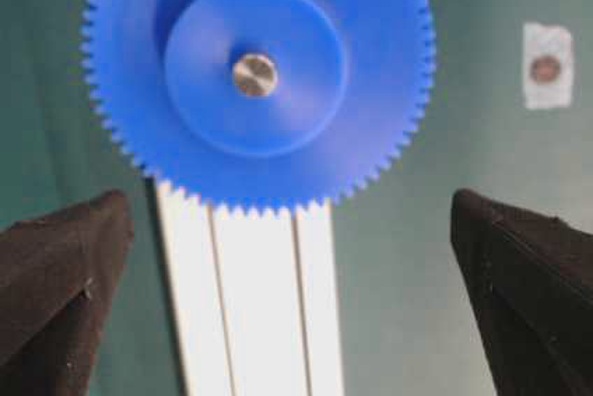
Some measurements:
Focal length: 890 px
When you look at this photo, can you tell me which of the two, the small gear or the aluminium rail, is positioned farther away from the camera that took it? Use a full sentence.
Depth comparison of the small gear and the aluminium rail: the farther is the aluminium rail.

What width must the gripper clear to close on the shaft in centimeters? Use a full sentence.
The width of the shaft is 1.2 cm.

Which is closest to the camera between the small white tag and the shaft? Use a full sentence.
In the depth comparison of the small white tag and the shaft, the closer one is the shaft.

